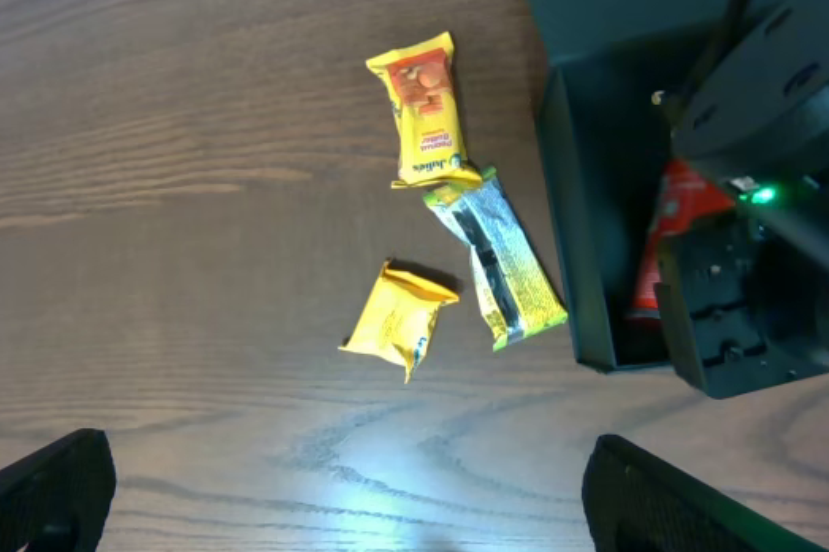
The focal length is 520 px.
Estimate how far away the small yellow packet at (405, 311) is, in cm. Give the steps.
Actual size ≈ 6.3 cm
Edge pixels: (380, 358), (422, 280)
Size in the image = √((422 − 380)² + (358 − 280)²) = 89 px
Distance = focal length × actual size ÷ size in the image = 520 × 6.3 ÷ 89 = 36.8 cm
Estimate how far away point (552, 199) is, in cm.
36.4
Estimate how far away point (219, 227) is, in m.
0.430
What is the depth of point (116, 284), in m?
0.448
